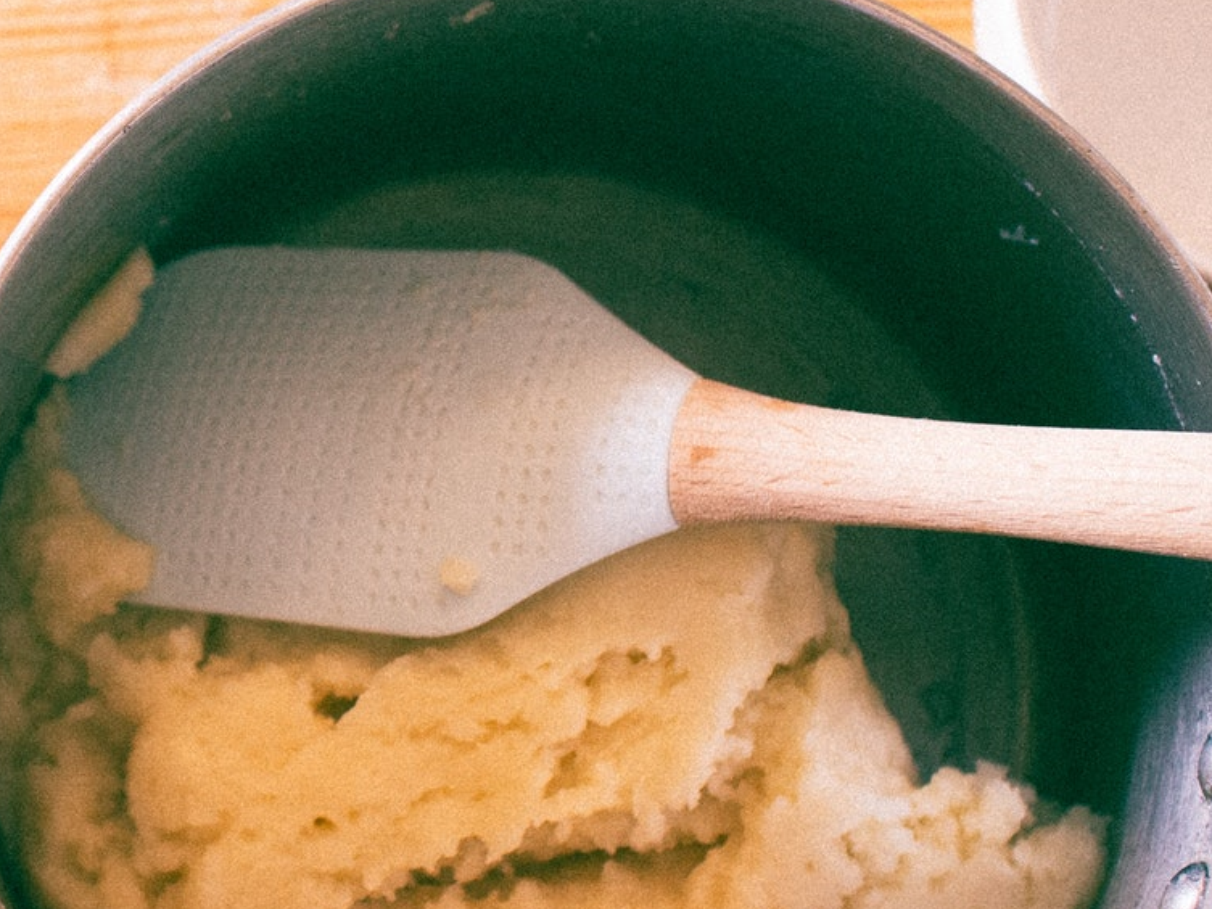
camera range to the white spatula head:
262 mm.
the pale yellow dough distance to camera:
265 mm.
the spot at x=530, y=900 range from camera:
259 mm.
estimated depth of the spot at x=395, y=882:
254 mm.
